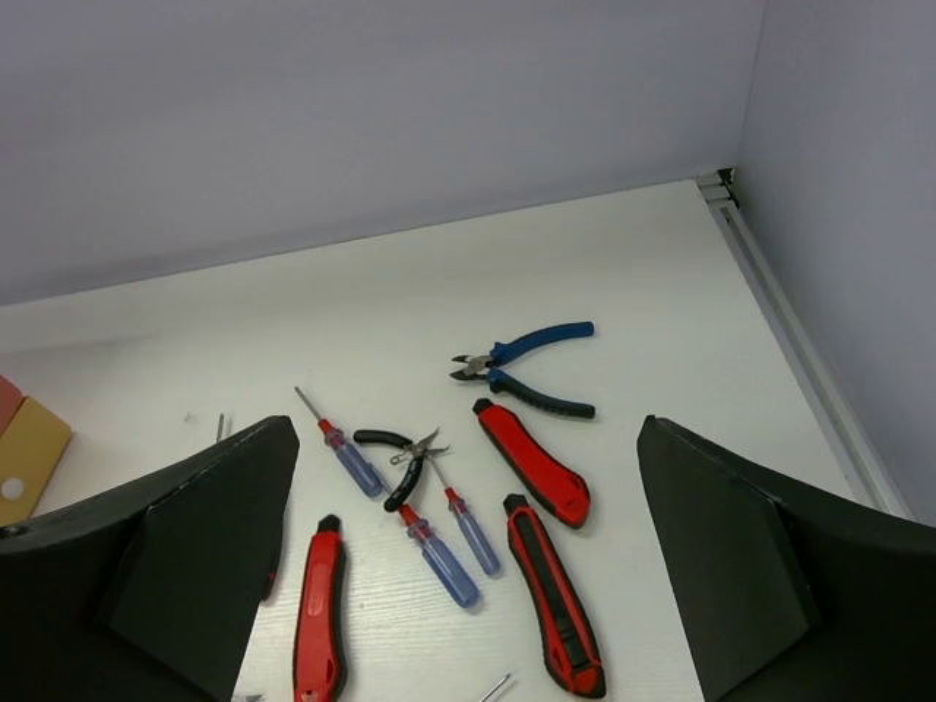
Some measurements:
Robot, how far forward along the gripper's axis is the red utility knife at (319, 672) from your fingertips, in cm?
1.3 cm

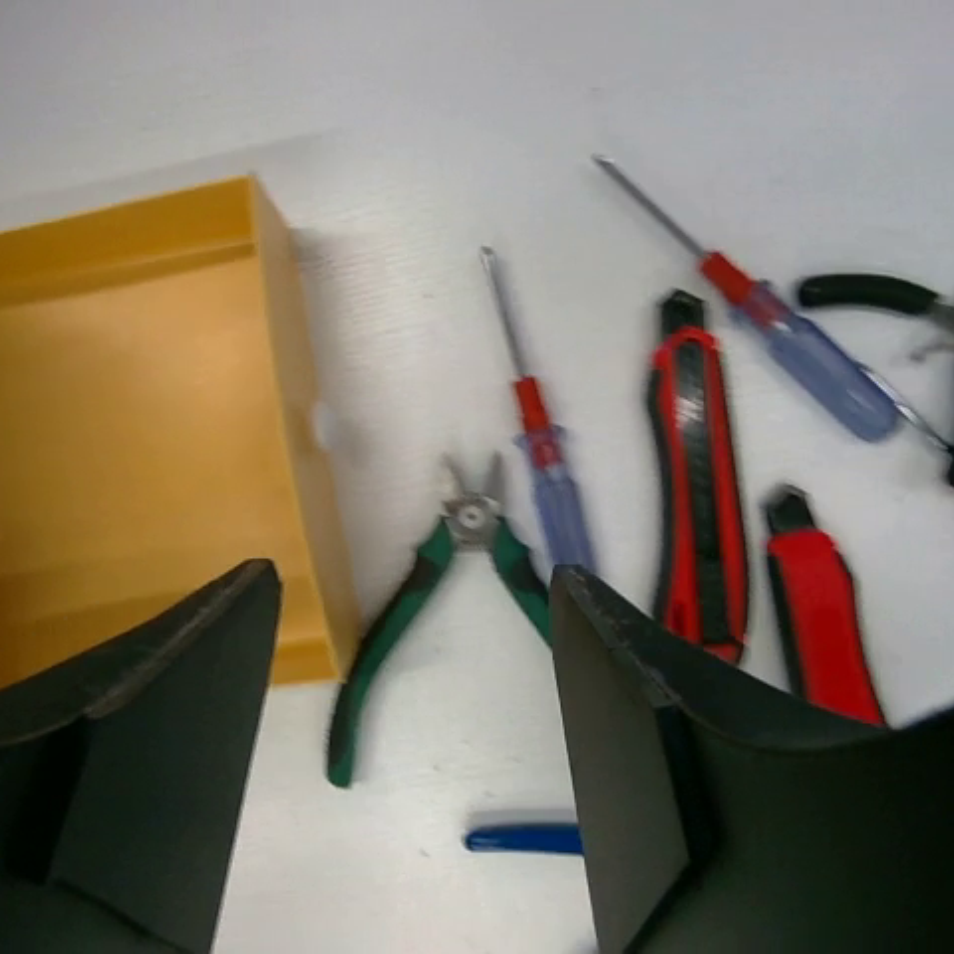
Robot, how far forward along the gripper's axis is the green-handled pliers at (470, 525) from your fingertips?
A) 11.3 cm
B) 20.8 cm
A

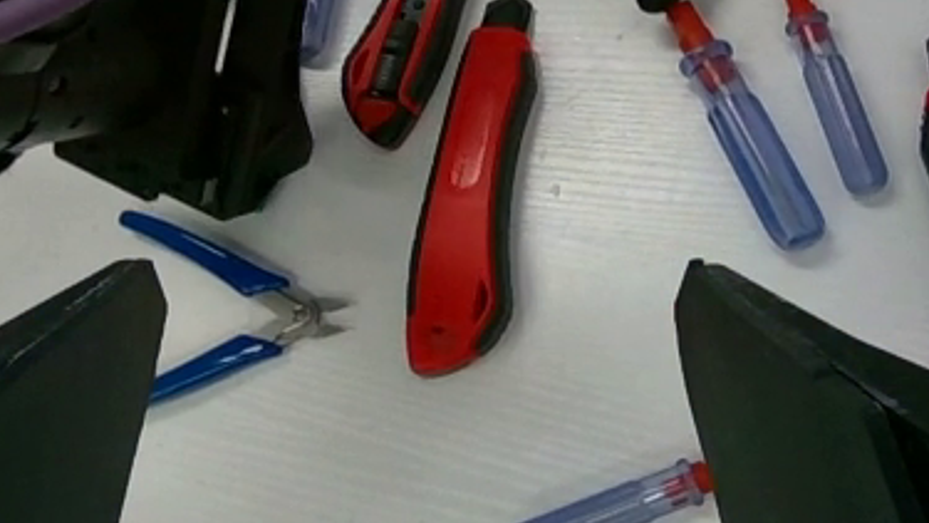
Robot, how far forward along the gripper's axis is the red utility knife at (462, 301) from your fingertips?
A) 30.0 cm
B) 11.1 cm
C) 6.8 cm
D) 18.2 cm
B

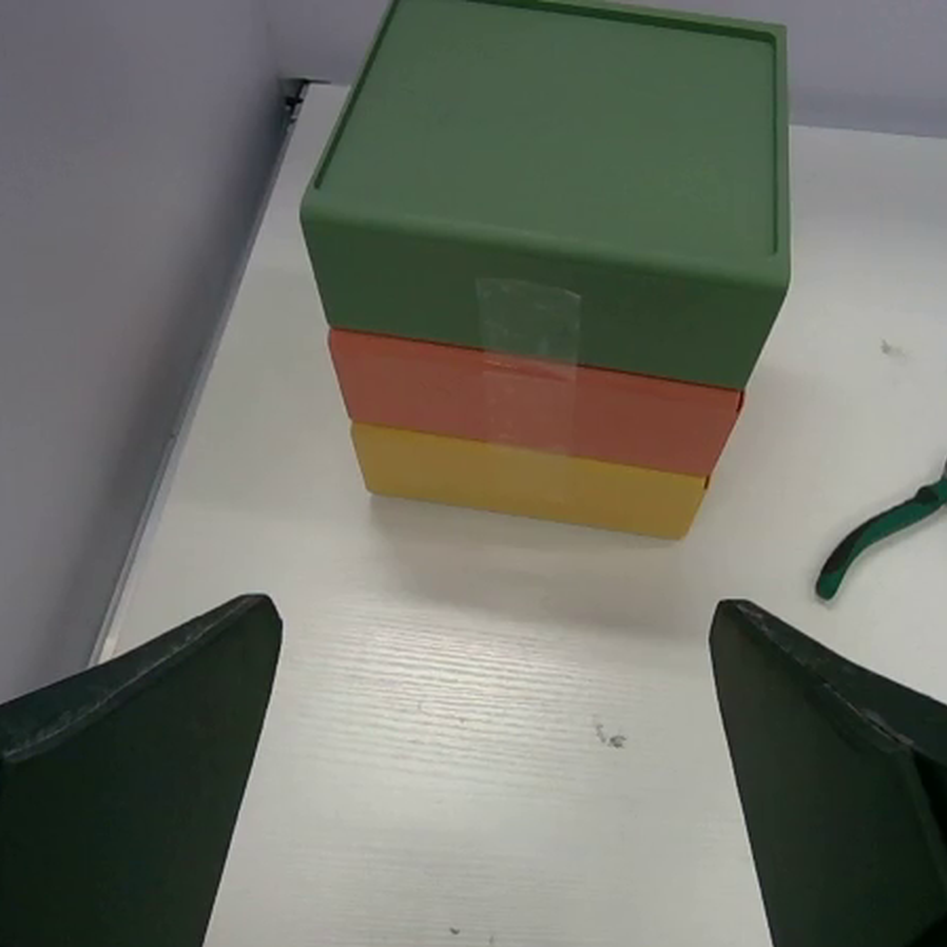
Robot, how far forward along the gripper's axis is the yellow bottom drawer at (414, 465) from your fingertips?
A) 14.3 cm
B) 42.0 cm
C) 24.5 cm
C

